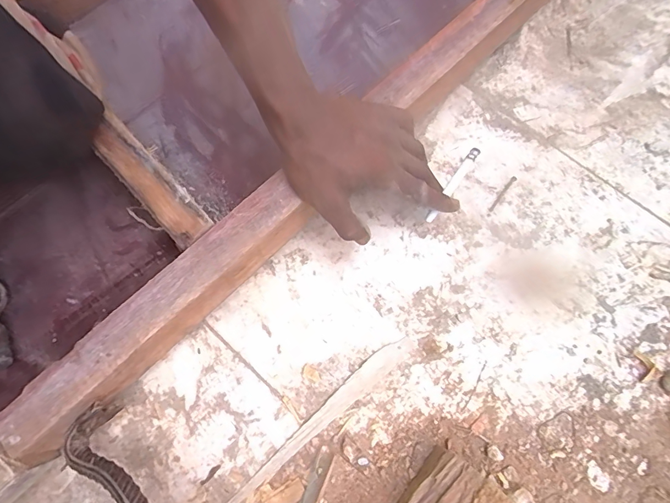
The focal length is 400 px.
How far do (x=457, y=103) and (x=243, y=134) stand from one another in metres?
0.249

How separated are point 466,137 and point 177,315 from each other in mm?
354

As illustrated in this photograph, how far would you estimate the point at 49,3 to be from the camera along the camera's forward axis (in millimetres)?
435

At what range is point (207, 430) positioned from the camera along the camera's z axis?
1.175 ft

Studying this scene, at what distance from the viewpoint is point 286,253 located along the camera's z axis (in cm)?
41.1

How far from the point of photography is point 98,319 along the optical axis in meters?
0.367

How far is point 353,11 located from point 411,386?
432 millimetres

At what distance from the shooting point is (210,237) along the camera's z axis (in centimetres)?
33.7

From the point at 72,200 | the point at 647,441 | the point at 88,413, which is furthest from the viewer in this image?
the point at 72,200

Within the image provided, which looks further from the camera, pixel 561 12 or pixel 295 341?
pixel 561 12

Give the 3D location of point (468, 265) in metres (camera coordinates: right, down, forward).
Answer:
(0.137, 0.014, 0.406)

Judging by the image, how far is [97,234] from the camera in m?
0.391

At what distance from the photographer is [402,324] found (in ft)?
1.274

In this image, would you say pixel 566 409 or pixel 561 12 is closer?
pixel 566 409

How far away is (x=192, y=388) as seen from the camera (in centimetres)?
37.0

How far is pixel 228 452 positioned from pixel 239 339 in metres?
0.099

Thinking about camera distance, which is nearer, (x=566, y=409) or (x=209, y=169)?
(x=566, y=409)

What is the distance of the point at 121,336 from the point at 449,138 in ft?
1.250

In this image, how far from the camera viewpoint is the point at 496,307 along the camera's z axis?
1.285 ft

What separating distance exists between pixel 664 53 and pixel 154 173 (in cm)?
61.5

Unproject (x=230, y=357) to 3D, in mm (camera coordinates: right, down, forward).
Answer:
(-100, 102, 380)

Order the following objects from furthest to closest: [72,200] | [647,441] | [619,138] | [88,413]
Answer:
[619,138] > [72,200] > [647,441] > [88,413]

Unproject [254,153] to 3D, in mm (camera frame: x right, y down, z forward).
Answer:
(-86, -104, 424)
